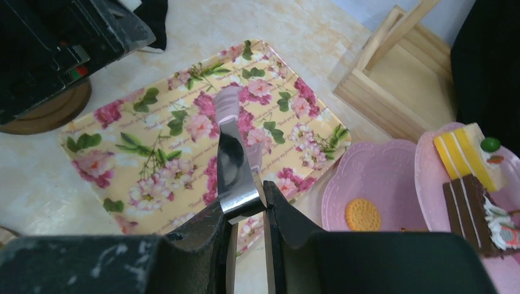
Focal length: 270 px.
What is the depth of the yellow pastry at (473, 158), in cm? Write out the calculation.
Real span: about 6.3 cm
Edge pixels: (459, 128), (488, 190)
Apparent span = sqrt((488 - 459)^2 + (190 - 128)^2) = 68 px
Depth = focal length * real span / apparent span = 270 * 6.3 / 68 = 25.0 cm
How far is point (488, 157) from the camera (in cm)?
24.3
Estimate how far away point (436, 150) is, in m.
0.279
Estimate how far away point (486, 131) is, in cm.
45.6
